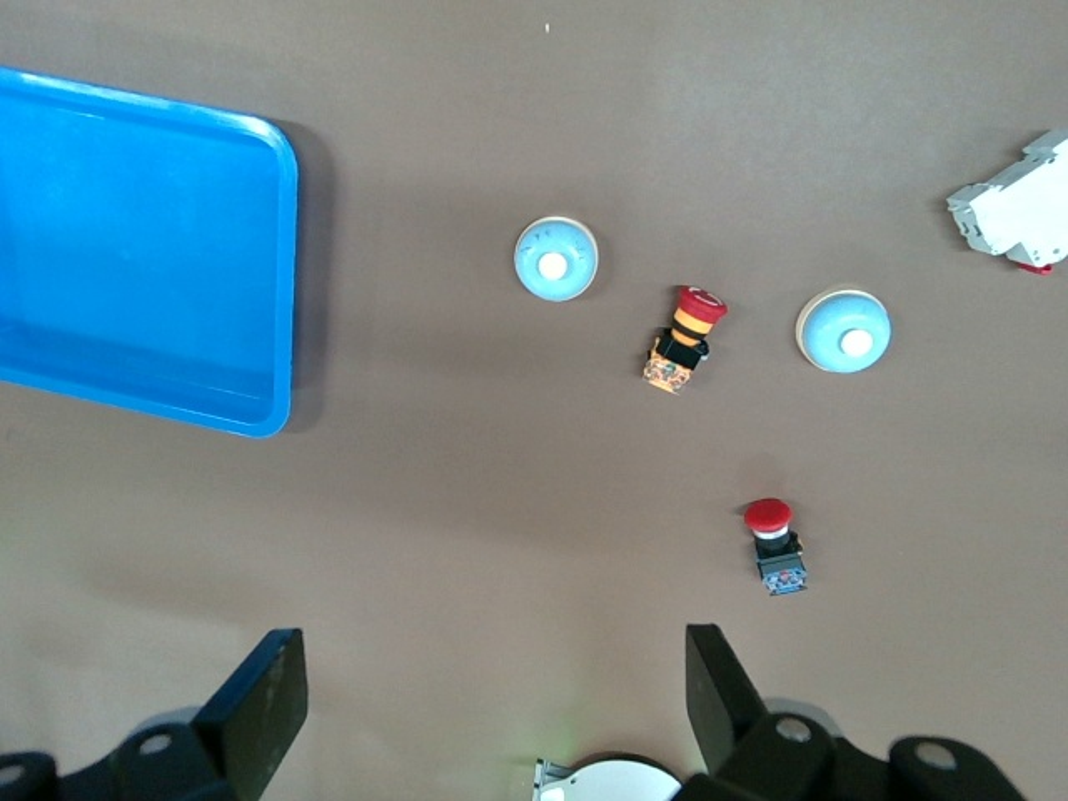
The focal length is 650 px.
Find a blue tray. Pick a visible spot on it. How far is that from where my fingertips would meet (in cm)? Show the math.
Where the fingertips would meet: pixel (495, 638), depth ≈ 16.4 cm
Blue tray: pixel (151, 207), depth ≈ 53.1 cm
Ahead = object depth − fingertip depth = 53.1 − 16.4 = 36.7 cm
Right of the fingertips ≈ -31.0 cm
Down from the fingertips ≈ -22.2 cm
Distance = √(ahead² + right² + down²) = √(36.7² + (-31.0)² + (-22.2)²) = 52.9 cm
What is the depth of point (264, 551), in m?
0.652
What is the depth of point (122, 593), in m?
0.702
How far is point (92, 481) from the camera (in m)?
0.651
